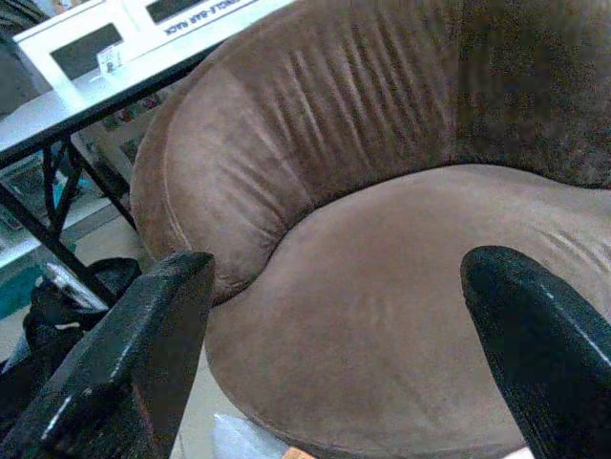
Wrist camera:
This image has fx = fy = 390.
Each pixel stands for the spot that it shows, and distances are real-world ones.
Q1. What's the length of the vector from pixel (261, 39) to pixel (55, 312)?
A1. 93.4 centimeters

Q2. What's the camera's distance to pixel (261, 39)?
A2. 76.1 centimeters

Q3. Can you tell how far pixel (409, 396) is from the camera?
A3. 47.7 centimeters

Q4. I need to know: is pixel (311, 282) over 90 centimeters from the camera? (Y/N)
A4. N

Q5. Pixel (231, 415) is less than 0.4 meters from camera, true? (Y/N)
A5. N

